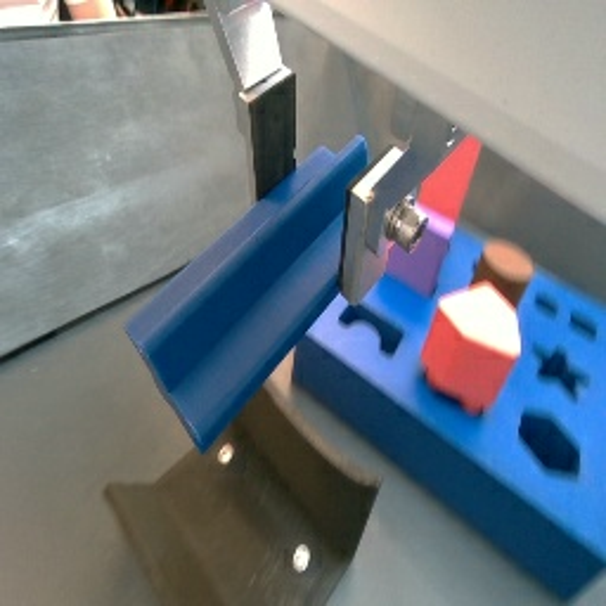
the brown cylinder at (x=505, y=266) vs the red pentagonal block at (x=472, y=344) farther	the brown cylinder
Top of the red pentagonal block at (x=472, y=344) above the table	9.9 centimetres
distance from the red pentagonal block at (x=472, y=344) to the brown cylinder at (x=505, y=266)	8.7 centimetres
